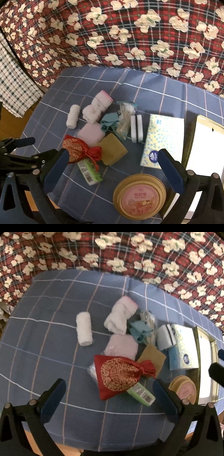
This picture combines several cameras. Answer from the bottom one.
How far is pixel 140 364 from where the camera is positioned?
7.88 inches

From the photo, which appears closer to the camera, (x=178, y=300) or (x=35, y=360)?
(x=35, y=360)

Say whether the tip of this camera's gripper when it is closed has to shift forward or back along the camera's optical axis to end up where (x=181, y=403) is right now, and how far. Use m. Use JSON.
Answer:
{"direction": "back", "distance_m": 0.067}

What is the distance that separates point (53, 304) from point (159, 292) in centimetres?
40.8

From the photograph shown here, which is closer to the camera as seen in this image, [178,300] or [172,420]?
[172,420]

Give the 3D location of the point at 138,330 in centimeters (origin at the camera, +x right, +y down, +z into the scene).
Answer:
(6.0, -3.1, 23.5)

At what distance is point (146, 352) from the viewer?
0.229 m

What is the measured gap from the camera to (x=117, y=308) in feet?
0.795

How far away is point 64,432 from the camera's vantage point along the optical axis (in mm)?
163

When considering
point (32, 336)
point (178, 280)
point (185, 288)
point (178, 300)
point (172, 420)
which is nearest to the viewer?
point (172, 420)

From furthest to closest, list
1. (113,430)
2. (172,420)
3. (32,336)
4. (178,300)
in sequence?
(178,300) → (32,336) → (113,430) → (172,420)

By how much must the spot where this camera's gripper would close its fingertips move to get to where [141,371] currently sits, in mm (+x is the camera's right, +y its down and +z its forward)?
(59, 8, 55)

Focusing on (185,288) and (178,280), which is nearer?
(178,280)

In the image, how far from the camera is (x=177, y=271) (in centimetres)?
27.0

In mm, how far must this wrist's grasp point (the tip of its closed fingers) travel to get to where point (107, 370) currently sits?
43

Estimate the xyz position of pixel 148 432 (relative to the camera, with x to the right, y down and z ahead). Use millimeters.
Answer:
(103, 240, 197)

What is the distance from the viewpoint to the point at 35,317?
24.2 centimetres

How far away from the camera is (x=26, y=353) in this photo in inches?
8.07

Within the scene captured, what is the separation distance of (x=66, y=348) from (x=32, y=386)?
133 millimetres

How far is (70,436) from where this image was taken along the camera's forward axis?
16.1 cm

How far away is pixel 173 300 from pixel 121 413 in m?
0.475

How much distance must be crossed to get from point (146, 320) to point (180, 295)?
0.318 m

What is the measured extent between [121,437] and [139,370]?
18.5cm

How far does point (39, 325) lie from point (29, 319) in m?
0.047

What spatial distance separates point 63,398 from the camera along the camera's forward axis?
0.640 ft

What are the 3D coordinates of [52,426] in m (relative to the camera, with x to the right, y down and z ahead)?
(-0.139, 0.193, 0.161)

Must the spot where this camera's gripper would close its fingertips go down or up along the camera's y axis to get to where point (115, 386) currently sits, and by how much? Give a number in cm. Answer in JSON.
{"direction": "down", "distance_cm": 2.9}
